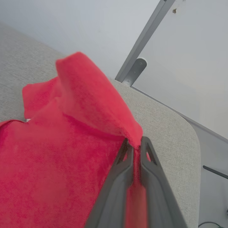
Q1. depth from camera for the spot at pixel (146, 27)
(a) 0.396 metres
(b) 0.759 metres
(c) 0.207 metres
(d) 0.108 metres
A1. a

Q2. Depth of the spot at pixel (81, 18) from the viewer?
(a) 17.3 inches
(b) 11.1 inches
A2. a

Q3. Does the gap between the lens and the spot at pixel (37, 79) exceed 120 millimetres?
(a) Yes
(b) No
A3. a

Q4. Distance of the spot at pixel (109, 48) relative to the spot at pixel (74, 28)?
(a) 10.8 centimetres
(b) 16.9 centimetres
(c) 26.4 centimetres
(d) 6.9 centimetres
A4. a

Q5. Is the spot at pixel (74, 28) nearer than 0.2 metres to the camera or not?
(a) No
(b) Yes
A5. a

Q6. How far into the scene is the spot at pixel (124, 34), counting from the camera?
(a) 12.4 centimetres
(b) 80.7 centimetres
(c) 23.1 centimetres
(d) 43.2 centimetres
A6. d

